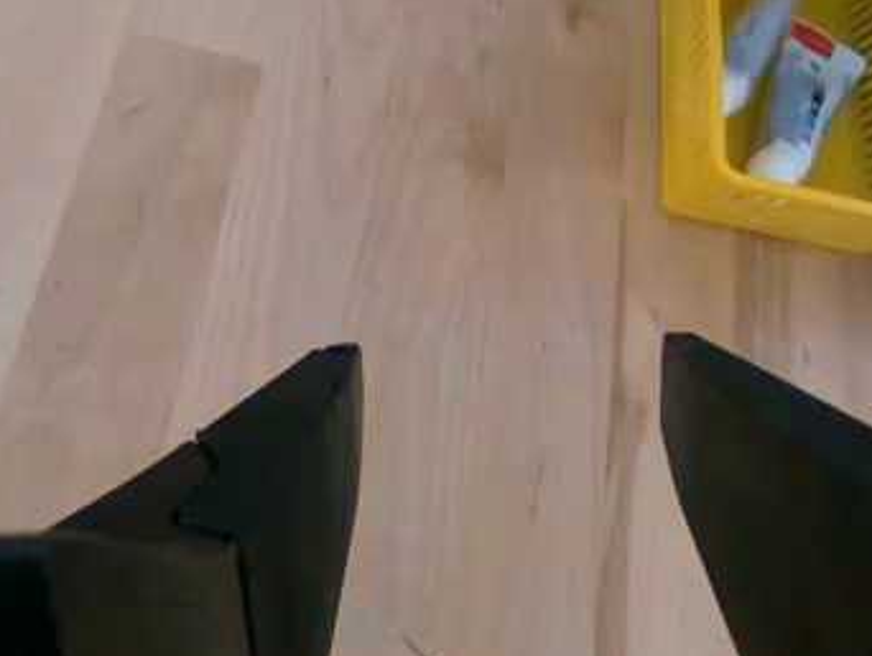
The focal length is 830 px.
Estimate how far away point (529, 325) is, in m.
0.282
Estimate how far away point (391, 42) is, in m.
0.311
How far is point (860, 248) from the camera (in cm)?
31.1
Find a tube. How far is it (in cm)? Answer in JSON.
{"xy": [817, 72], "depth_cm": 34.0}
